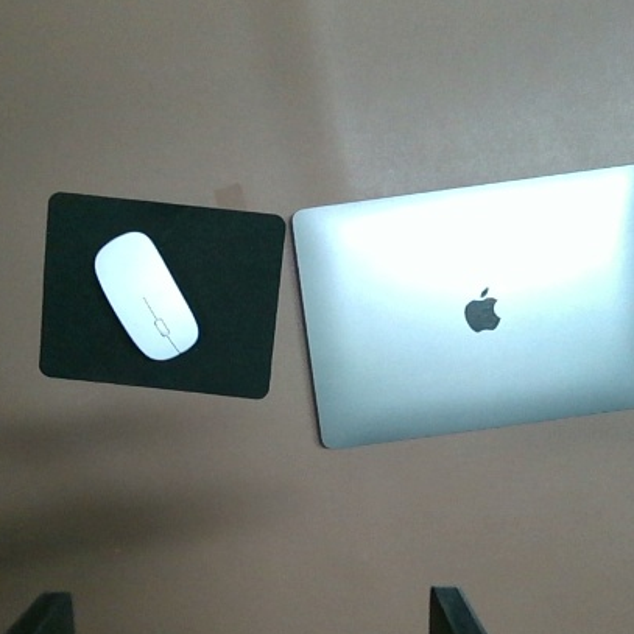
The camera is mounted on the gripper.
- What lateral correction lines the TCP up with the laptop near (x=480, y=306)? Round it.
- right by 0.17 m
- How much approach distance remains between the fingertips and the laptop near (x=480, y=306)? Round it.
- approximately 0.37 m
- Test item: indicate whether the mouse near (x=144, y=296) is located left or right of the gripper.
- left
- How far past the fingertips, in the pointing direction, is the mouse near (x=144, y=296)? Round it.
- approximately 0.35 m
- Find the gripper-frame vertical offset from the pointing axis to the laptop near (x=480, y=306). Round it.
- up by 0.09 m
